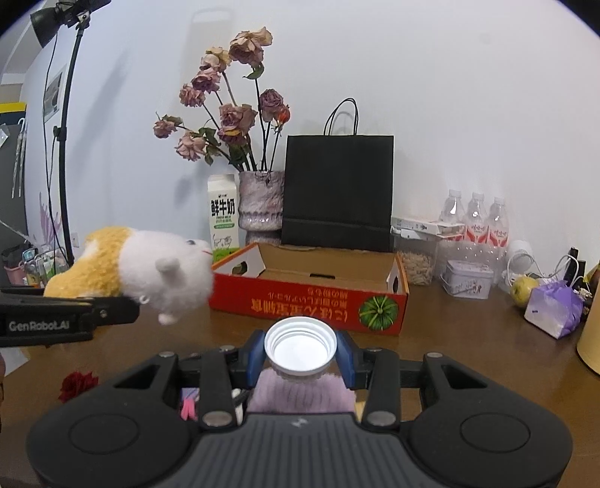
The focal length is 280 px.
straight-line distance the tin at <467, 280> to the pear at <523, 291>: 135 mm
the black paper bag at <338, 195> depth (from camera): 598 mm
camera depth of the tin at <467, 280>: 521 mm
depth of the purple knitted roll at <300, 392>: 230 mm
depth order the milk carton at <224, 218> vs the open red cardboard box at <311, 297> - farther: The milk carton
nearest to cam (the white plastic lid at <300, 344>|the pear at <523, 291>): The white plastic lid
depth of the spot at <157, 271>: 152 mm
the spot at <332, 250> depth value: 615 mm
